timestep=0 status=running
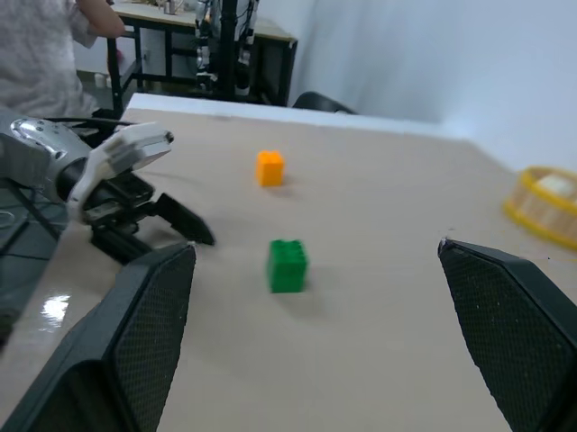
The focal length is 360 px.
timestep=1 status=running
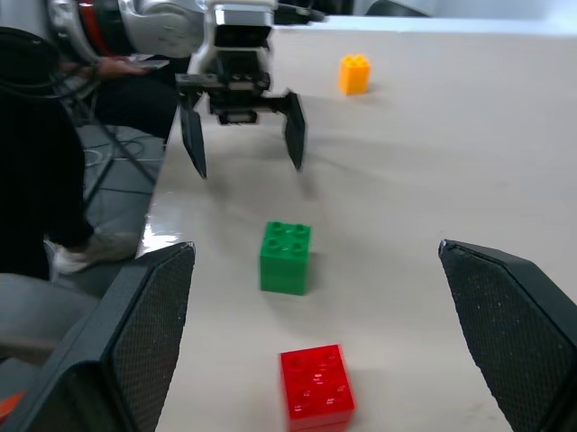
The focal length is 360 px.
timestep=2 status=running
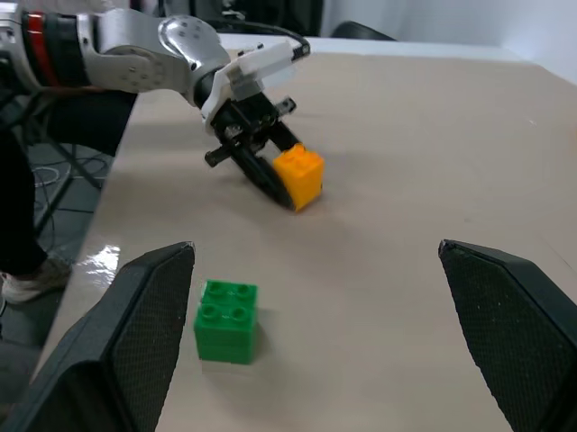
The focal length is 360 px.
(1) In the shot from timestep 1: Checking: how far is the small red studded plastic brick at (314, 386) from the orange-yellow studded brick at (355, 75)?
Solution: 0.395 m
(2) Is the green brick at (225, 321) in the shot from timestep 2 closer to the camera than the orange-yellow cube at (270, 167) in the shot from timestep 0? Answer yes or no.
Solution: yes
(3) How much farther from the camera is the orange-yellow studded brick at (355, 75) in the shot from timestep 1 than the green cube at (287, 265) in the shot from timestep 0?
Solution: 0.148 m
